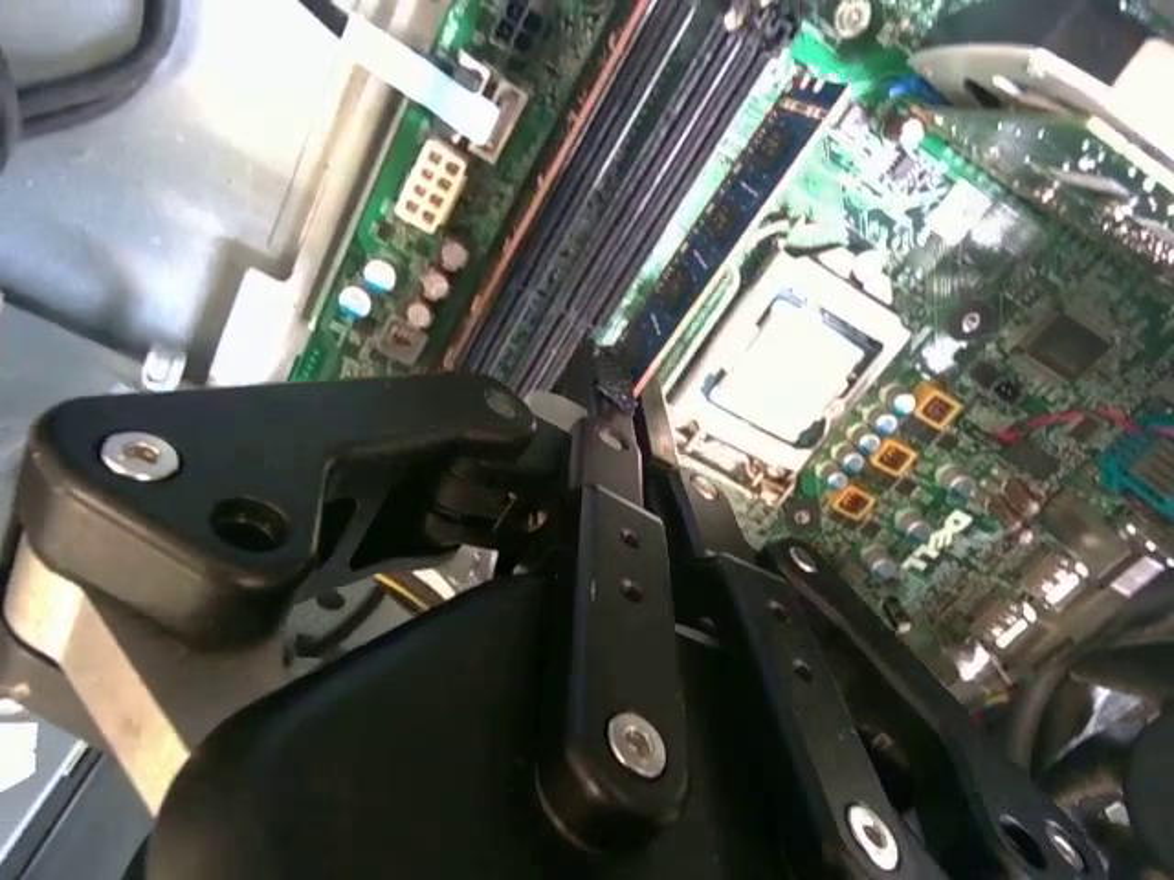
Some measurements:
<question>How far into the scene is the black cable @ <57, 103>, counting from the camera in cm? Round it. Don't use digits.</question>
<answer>seventeen centimetres</answer>
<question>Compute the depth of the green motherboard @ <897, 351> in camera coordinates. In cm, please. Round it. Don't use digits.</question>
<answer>twenty centimetres</answer>
